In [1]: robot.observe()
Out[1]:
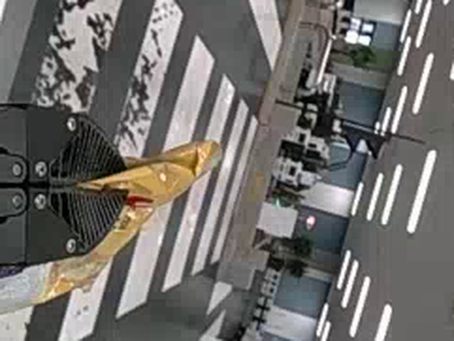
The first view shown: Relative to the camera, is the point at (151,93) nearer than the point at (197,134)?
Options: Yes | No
Yes
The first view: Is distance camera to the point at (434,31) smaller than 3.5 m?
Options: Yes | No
No
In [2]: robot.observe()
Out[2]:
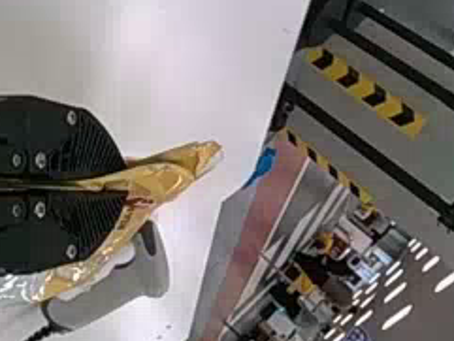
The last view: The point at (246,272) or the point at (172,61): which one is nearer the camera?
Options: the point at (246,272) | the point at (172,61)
the point at (172,61)
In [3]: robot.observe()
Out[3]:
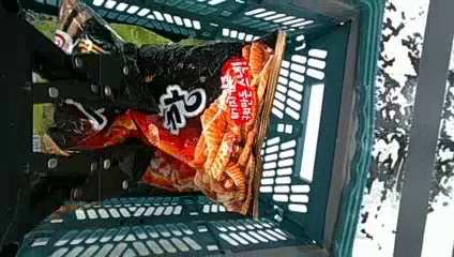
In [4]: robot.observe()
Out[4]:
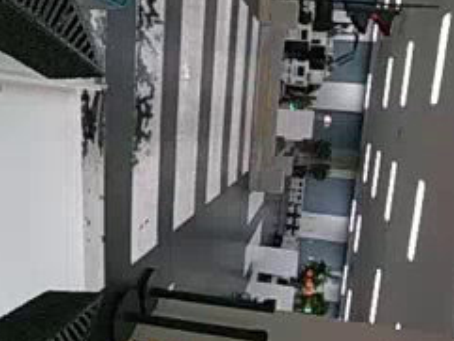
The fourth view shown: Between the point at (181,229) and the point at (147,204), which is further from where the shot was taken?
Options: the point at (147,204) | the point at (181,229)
the point at (181,229)
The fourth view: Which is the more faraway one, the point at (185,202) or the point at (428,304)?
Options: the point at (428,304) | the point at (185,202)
the point at (428,304)
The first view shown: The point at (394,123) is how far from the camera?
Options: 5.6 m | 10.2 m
10.2 m
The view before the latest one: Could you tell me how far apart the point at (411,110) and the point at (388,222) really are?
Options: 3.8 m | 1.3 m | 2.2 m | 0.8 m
0.8 m
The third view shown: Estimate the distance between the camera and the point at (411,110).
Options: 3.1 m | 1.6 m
1.6 m
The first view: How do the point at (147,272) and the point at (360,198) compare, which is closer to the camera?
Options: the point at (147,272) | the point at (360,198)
the point at (147,272)
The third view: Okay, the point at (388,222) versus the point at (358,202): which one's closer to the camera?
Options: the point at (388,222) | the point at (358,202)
the point at (358,202)
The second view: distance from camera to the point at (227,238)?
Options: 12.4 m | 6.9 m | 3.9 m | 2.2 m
3.9 m
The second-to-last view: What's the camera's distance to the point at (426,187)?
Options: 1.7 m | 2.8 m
1.7 m
